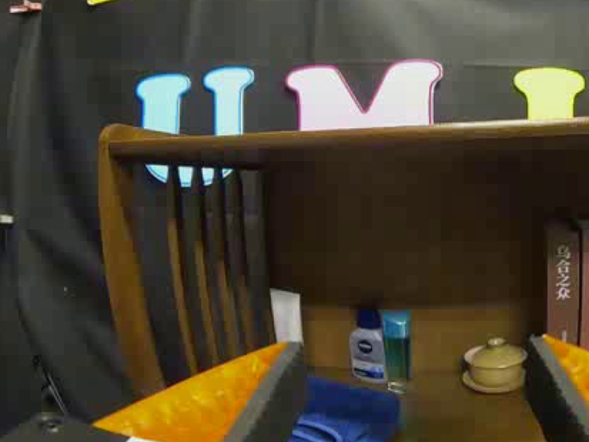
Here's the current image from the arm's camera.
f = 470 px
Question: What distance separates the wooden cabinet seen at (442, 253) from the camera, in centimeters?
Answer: 64.5 centimeters

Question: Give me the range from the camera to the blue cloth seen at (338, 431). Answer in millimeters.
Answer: 435 millimeters

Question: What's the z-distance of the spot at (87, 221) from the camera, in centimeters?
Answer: 122.8 centimeters

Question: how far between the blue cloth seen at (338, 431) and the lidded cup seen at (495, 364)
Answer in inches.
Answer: 9.4 inches

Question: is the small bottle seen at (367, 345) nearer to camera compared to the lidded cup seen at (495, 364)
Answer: No

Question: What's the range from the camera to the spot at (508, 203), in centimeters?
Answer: 60.5 centimeters

